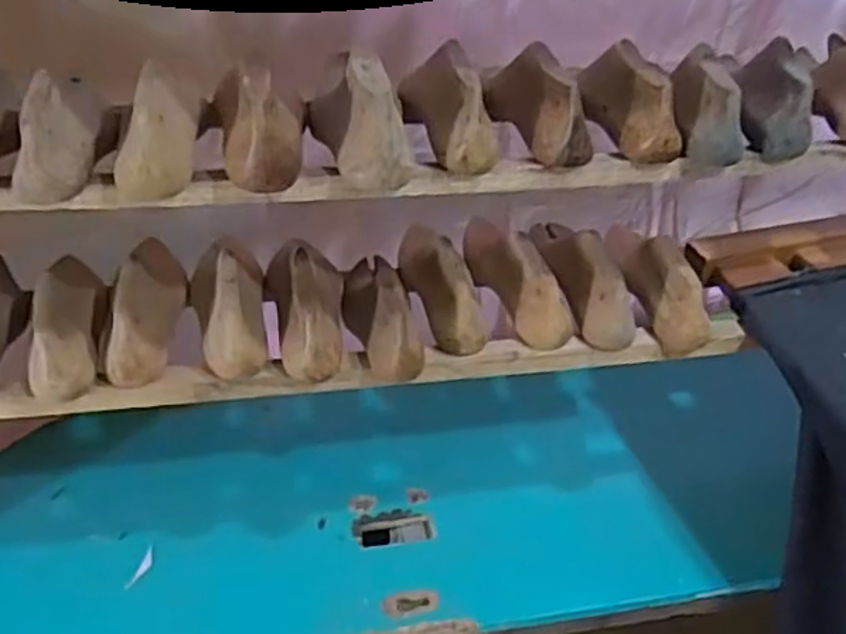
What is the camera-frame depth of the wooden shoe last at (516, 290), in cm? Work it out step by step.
Opposite edges: (470, 220), (565, 344)
Actual size across the line of sight ≈ 17.0 cm
Size in the image = √((565 - 470)² + (344 - 220)²) = 156 px
Focal length ≈ 800 px
Distance = focal length · actual size / size in the image = 800 · 17.0 / 156 = 87.2 cm
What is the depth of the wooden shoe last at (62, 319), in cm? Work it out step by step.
Opposite edges: (73, 255), (59, 400)
Actual size across the line of sight ≈ 14.3 cm
Size in the image = √((73 - 59)² + (400 - 255)²) = 146 px
Distance = focal length · actual size / size in the image = 800 · 14.3 / 146 = 78.4 cm
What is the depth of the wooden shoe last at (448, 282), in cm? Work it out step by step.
Opposite edges: (410, 226), (476, 353)
Actual size across the line of sight ≈ 15.2 cm
Size in the image = √((476 - 410)² + (353 - 226)²) = 143 px
Distance = focal length · actual size / size in the image = 800 · 15.2 / 143 = 85.0 cm
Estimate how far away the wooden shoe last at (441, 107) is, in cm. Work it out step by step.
Opposite edges: (424, 62), (489, 170)
Actual size across the line of sight ≈ 11.2 cm
Size in the image = √((489 - 424)² + (170 - 62)²) = 126 px
Distance = focal length · actual size / size in the image = 800 · 11.2 / 126 = 71.1 cm
